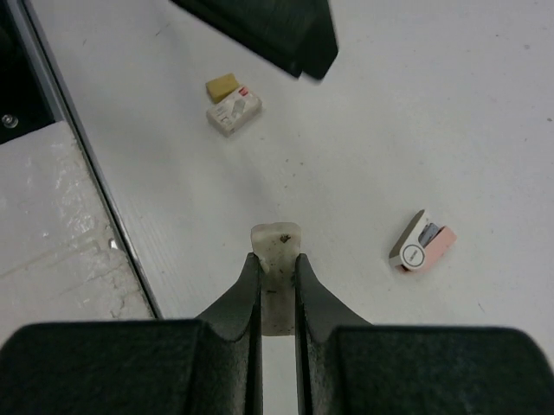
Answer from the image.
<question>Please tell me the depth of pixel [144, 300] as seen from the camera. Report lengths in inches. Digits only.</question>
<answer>11.9</answer>
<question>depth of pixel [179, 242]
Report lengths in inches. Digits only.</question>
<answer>12.8</answer>
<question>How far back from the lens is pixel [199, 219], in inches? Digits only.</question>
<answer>13.1</answer>
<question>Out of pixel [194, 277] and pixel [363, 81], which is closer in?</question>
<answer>pixel [194, 277]</answer>
